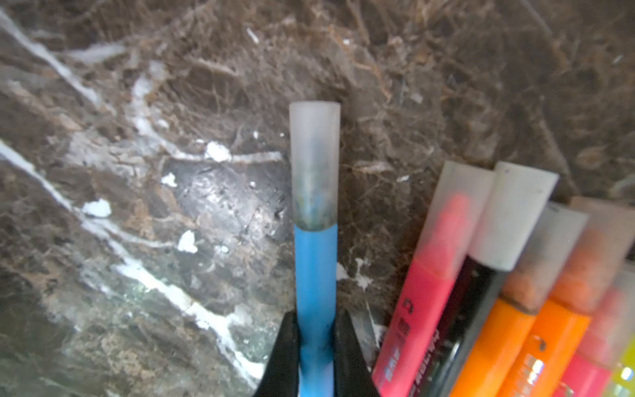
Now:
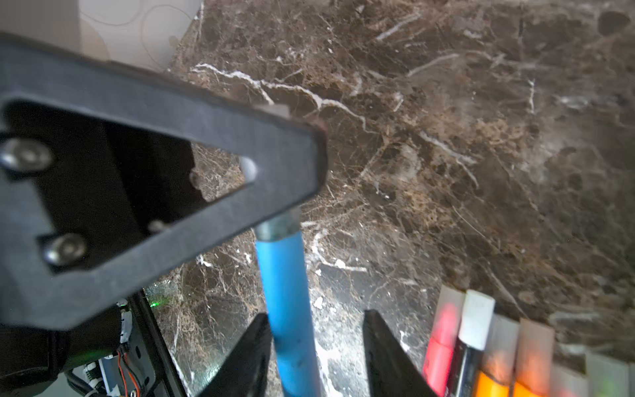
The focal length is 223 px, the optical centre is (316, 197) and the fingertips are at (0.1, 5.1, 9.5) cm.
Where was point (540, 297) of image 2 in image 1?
[612, 154]
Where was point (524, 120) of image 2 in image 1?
out of view
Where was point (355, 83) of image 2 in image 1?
out of view
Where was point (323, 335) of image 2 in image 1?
[211, 295]
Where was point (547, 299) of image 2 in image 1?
[623, 155]
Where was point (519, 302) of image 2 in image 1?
[574, 169]
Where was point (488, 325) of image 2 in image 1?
[533, 226]
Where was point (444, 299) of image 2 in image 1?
[450, 187]
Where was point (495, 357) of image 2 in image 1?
[528, 274]
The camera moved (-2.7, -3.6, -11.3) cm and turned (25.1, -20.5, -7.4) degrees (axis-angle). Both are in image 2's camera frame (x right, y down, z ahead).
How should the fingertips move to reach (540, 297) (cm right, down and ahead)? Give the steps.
In image 1: (612, 154)
Lens distortion: small
Without the rotation = (612, 154) rotated by (-25.1, 20.5, 7.4) degrees = (1128, 363)
Parallax in x = 1128 − 540 = 588 px
Pixels from centre = 1128 − 316 = 812 px
Depth = (focal length × move right − pixels from centre × move ahead) ÷ parallax = (223 × (-2.7) − 812 × (-11.3)) ÷ 588 = (-602.1 − (-9175.6)) ÷ 588 = 8573.5 ÷ 588 = 14.6 cm
Right of the camera ≈ 14.8 cm
Down from the camera ≈ 6.2 cm
Offset = (right, down, depth) − fingertips = (14.8, 6.2, 14.6) − (0.1, 5.1, 9.5) = (14.7, 1.1, 5.1) cm
Between the fingers? no
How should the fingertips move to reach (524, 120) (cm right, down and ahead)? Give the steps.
In image 1: out of view, so can't triangulate
Depth ≈ 16.3 cm
Right of the camera ≈ 15.3 cm
Down from the camera ≈ -5.3 cm
Offset = (right, down, depth) − fingertips = (15.3, -5.3, 16.3) − (0.1, 5.1, 9.5) = (15.2, -10.4, 6.8) cm
Between the fingers? no
